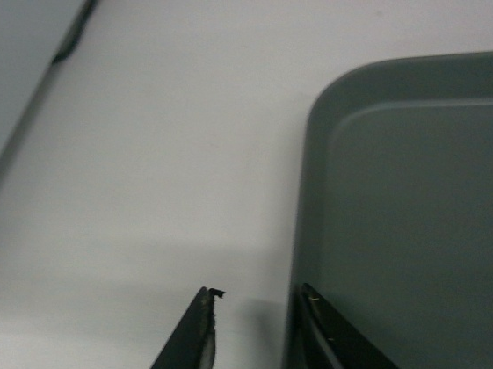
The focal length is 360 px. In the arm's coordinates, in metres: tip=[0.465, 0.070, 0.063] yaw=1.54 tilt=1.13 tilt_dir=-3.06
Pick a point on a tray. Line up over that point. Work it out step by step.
Tray: at (407, 220)
Spot straight below the gripper: (261, 318)
Gap right in the image ≈ 0.051 m
Gap up in the image ≈ 0.025 m
Image right, in the arm's axes = (cos(yaw), sin(yaw)) = (cos(1.54), sin(1.54)) = (0.031, 1.000)
Image up, in the arm's axes = (-sin(yaw), cos(yaw)) = (-1.000, 0.031)
Move = gap right · image right + gap up · image up = 0.051 · (0.031, 1.000) + 0.025 · (-1.000, 0.031) = (-0.023, 0.052) m
Target = tip + move = (0.465, 0.070) + (-0.023, 0.052) = (0.442, 0.122) m
Distance to move = √((-0.023)² + 0.052²) = 0.057 m
Lined up already (within 0.02 m)? 0.057 ≥ 0.02, so no
